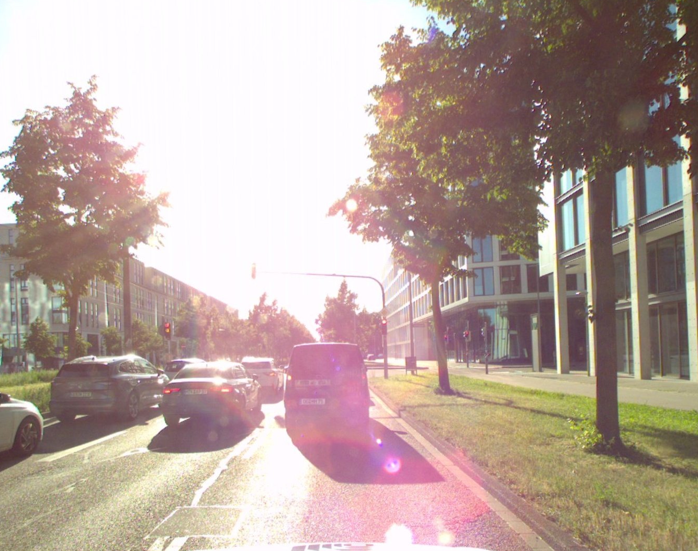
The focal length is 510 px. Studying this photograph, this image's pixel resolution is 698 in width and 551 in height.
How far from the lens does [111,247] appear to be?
53.0 ft

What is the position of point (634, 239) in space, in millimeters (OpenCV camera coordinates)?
(13323, -1519, 25008)

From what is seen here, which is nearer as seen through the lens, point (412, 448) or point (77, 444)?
point (412, 448)

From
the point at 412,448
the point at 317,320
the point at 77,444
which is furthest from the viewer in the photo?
the point at 317,320

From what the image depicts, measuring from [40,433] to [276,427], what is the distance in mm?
4328

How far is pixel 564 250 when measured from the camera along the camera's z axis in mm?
33018

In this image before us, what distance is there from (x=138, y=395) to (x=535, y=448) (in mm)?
9551

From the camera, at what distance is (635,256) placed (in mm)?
24910

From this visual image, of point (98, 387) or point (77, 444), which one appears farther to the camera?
point (98, 387)

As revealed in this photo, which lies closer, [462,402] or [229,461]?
[229,461]

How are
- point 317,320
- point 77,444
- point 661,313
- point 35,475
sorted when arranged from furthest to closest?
point 317,320, point 661,313, point 77,444, point 35,475

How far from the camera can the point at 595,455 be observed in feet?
21.5

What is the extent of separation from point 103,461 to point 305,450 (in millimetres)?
3040

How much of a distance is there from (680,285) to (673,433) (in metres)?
19.4

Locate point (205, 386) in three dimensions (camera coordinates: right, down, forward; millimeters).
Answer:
(-3034, 2298, 10347)

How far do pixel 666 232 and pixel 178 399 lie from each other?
77.5 feet

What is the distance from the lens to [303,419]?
33.6 feet

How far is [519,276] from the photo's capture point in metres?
53.1

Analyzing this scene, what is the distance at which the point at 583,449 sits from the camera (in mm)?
6957

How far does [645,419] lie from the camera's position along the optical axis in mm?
10039

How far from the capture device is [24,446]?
7.57 m

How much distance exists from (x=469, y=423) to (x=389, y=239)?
7.23 meters

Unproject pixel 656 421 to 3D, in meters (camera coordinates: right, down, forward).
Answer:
(5.82, 2.76, 9.64)
